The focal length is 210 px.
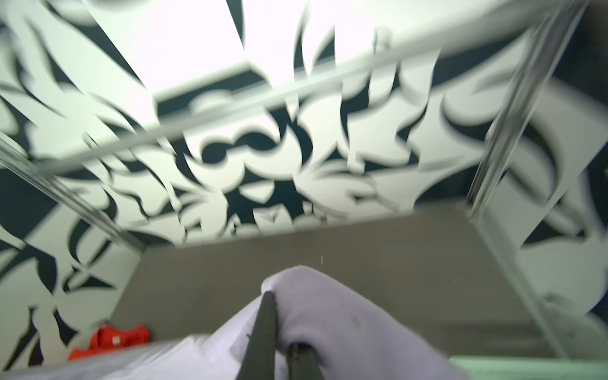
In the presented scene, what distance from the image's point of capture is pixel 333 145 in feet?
1.73

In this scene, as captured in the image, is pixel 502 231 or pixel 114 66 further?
pixel 502 231

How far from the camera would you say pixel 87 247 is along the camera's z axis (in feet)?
2.39

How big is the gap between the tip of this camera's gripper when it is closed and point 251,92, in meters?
0.43

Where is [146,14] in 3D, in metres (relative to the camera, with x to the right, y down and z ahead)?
(-0.244, -0.284, 0.362)

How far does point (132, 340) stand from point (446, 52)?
99.5cm

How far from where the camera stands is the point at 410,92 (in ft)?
1.41

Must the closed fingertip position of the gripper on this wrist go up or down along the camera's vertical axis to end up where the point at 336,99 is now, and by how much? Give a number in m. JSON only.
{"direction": "up", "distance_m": 0.234}

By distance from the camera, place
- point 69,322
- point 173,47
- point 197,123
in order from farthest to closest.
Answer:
point 69,322
point 197,123
point 173,47

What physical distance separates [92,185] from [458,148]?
103.0 centimetres

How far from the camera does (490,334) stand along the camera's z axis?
0.40 metres

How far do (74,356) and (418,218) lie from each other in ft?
3.45

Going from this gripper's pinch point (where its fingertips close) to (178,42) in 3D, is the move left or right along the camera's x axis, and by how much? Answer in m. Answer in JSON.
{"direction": "left", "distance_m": 0.203}

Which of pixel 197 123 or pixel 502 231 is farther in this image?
pixel 502 231

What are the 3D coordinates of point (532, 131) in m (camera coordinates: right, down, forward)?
(0.469, -0.110, 0.412)

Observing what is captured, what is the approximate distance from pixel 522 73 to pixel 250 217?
28.03 inches

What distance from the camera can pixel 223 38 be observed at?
381 millimetres

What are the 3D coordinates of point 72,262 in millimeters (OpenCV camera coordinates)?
(-701, 212, 684)

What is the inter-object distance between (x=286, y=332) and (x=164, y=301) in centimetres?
77.0

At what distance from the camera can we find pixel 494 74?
400 millimetres

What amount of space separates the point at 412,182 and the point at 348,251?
9.94 inches

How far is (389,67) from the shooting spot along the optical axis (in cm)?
40.0

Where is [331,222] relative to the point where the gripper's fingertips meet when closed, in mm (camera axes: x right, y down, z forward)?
(132, 42, 598)

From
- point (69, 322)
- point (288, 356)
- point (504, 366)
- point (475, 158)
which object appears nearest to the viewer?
point (288, 356)

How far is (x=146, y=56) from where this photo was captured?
16.03 inches

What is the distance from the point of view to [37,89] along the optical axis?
458 mm
